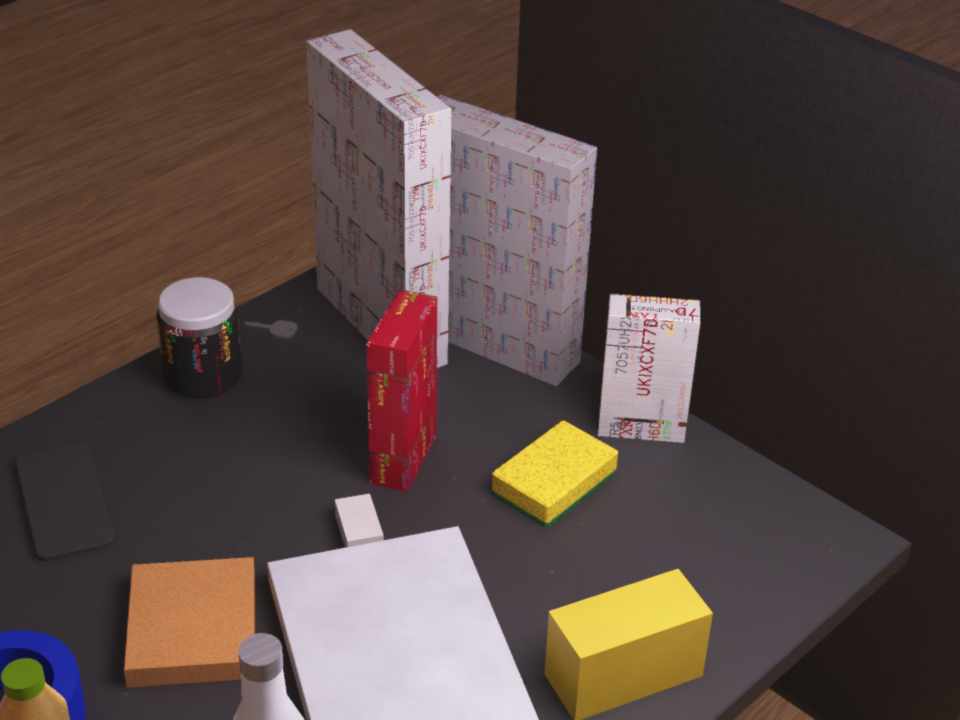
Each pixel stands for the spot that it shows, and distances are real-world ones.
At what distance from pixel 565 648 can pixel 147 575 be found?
39.1 centimetres

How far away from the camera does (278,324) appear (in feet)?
5.902

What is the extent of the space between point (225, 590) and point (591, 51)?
82.5cm

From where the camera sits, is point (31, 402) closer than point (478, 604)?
No

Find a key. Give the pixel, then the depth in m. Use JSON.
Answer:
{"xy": [277, 328], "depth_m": 1.793}

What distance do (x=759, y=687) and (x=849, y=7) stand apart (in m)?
2.796

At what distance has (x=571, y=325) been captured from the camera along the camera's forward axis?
5.591ft

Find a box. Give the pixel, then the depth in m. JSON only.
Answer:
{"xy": [188, 621], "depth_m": 1.417}

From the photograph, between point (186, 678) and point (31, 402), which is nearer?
point (186, 678)

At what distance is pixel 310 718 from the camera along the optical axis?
4.380ft

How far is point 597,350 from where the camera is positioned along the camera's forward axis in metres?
2.151

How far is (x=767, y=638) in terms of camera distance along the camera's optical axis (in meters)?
1.450

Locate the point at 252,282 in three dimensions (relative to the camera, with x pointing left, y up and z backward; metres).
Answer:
(0.412, 0.140, -2.928)

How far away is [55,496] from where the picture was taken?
5.125 ft

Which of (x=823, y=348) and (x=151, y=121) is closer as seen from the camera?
(x=823, y=348)

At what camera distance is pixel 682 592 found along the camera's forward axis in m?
1.383

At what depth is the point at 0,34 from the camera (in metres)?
3.676

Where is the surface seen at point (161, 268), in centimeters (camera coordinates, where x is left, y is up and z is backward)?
(58.2, 16.7, -295.6)

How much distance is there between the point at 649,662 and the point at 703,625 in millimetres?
55
